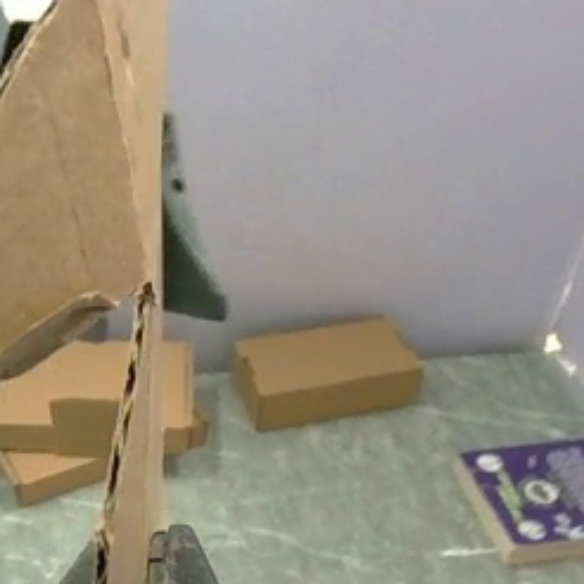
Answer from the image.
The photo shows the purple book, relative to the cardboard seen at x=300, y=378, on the right.
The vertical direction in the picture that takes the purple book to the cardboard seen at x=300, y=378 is up.
